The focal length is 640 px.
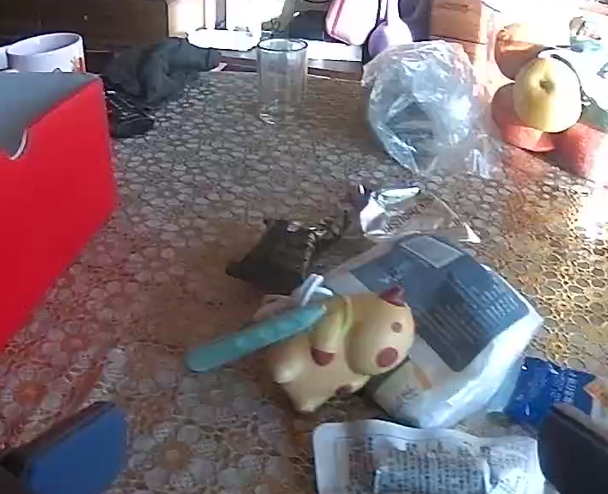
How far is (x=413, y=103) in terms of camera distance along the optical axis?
0.546 m

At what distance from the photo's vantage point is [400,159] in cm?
56.3

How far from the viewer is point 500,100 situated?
600mm

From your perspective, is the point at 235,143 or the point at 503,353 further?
the point at 235,143

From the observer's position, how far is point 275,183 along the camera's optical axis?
54.3 centimetres

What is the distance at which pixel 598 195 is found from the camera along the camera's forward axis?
54.8 centimetres

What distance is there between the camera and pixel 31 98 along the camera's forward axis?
1.503 feet

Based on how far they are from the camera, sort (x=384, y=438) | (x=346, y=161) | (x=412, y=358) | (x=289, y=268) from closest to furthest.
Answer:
(x=384, y=438), (x=412, y=358), (x=289, y=268), (x=346, y=161)

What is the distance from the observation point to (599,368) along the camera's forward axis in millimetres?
354

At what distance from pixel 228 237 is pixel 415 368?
0.198 metres

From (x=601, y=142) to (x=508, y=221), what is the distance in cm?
13.7

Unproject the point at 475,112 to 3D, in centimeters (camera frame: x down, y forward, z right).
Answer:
(-12.3, 55.9, 15.5)

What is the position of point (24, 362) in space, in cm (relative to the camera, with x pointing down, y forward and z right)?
(6.7, 34.8, -16.5)

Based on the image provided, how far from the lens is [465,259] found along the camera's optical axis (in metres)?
0.344

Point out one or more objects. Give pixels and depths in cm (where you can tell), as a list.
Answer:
- clear sachet (426,480)
- dark wrapper (285,248): 40.7 cm
- teal stick (254,338): 31.8 cm
- blue packet (555,390)
- red box (5,222): 34.9 cm
- yellow toy (349,347): 30.7 cm

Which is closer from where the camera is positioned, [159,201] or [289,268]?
[289,268]

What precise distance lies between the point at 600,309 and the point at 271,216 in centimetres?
25.5

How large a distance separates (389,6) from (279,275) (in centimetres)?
155.2
